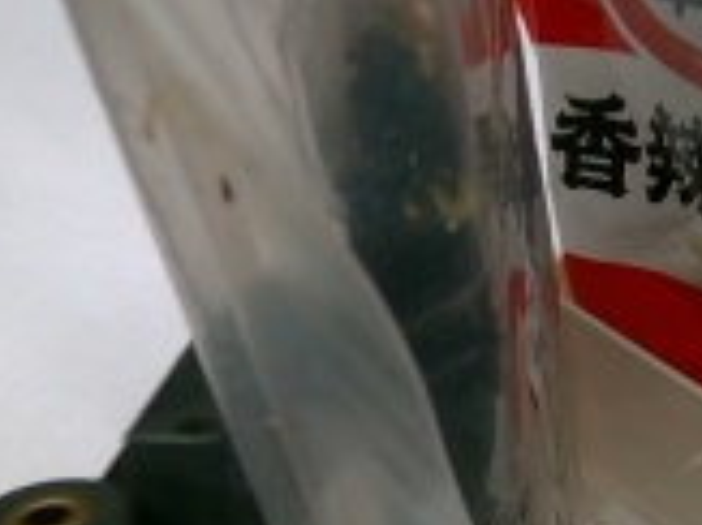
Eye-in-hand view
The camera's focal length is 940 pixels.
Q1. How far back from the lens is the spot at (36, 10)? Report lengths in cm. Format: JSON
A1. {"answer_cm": 54}

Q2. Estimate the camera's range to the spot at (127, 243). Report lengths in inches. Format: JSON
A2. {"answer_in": 15}

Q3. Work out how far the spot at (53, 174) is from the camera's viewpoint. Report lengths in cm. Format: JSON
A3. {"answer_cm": 42}

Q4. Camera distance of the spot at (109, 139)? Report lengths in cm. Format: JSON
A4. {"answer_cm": 44}

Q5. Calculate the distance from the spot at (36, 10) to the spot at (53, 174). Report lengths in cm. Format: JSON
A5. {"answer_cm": 16}

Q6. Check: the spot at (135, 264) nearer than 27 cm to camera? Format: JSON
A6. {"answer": false}

